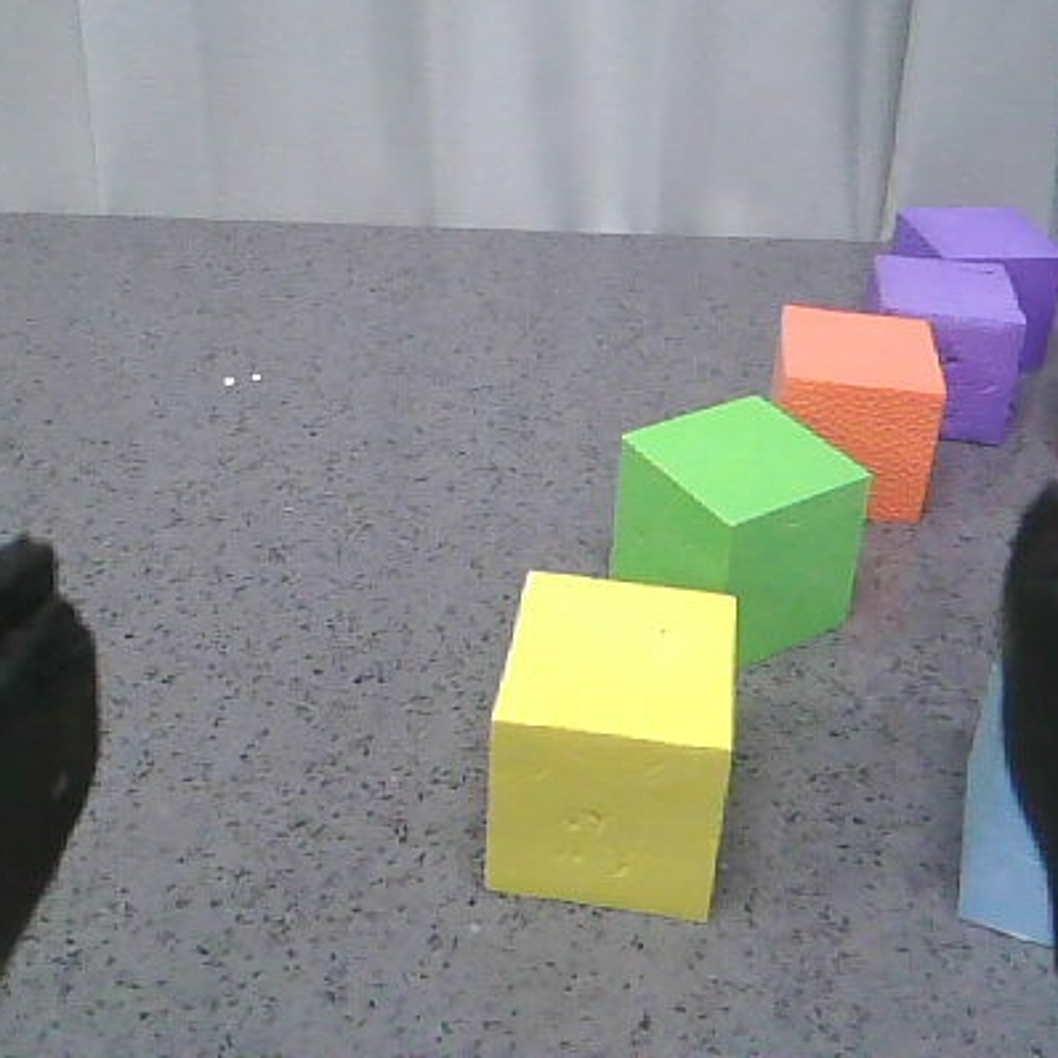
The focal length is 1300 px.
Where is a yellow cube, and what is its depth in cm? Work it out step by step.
Position in the image: (612, 719)
Opposite edges: (591, 901), (631, 582)
Size in pixels = √((631 − 591)² + (901 − 582)²) = 321 px
Actual size ≈ 8.4 cm
Depth = focal length × actual size ÷ size in pixels = 1300 × 8.4 ÷ 321 = 34.0 cm
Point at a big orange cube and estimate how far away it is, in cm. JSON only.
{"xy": [859, 378], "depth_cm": 48.7}
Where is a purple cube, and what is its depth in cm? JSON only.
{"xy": [995, 235], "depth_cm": 61.5}
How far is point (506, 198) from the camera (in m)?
0.746
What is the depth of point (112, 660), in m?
0.422
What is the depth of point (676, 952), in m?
0.337
